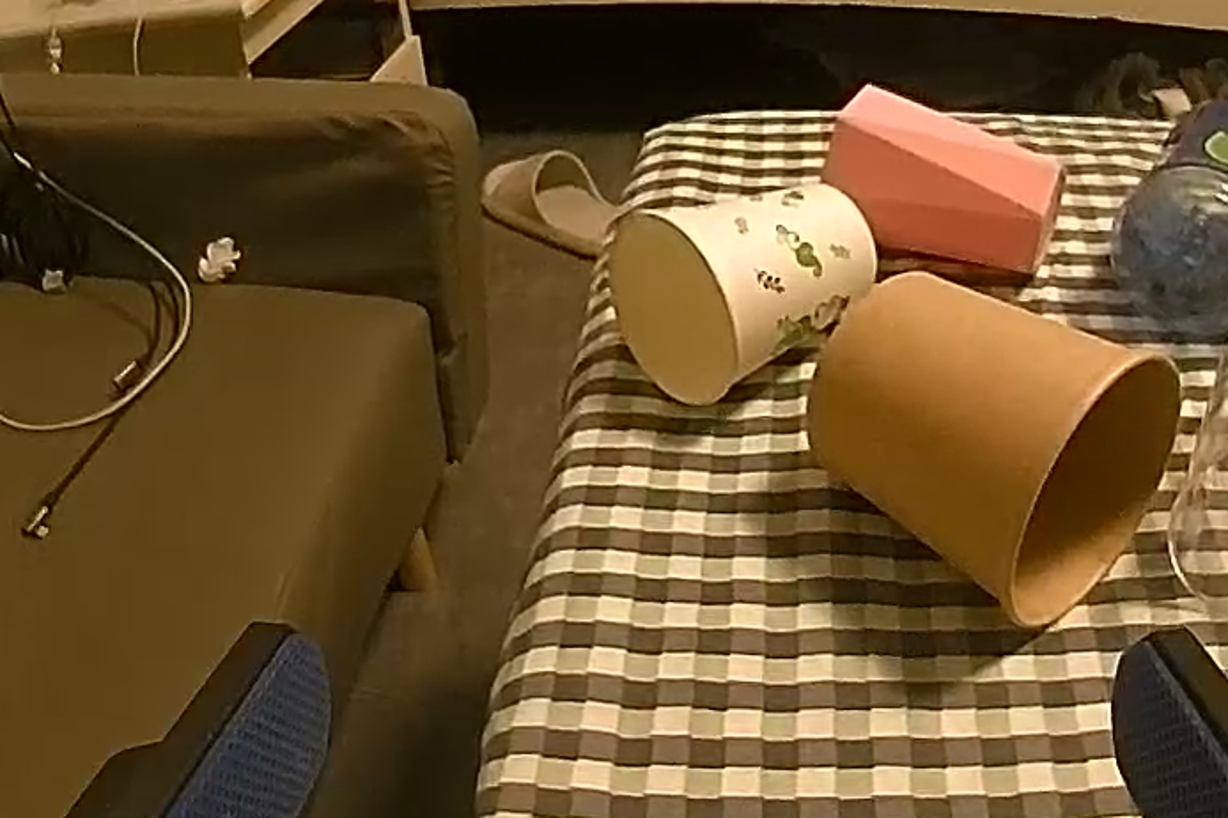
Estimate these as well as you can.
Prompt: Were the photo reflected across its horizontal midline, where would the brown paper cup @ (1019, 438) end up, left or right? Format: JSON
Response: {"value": "right"}

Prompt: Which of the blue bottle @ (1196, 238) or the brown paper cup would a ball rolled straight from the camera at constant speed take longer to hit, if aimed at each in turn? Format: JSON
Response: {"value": "the blue bottle"}

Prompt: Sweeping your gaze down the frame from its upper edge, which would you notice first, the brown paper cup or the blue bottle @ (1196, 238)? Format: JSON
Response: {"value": "the blue bottle"}

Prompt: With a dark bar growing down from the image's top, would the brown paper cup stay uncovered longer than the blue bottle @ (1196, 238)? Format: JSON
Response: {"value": "yes"}

